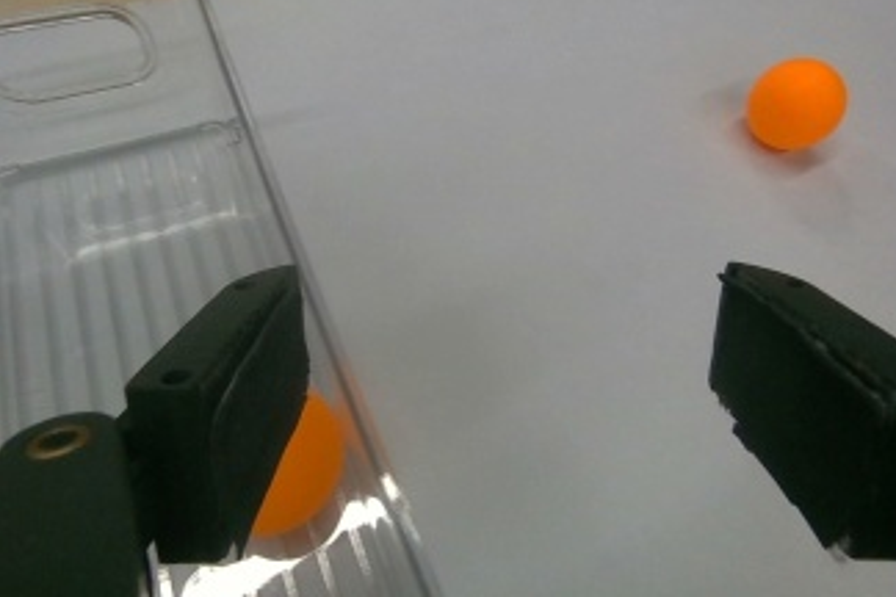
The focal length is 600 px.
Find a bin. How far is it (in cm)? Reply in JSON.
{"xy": [114, 239], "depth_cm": 22.4}
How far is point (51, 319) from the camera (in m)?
0.20
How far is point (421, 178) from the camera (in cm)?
25.4
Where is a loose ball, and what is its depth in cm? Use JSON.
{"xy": [797, 103], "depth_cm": 25.5}
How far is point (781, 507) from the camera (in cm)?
19.0
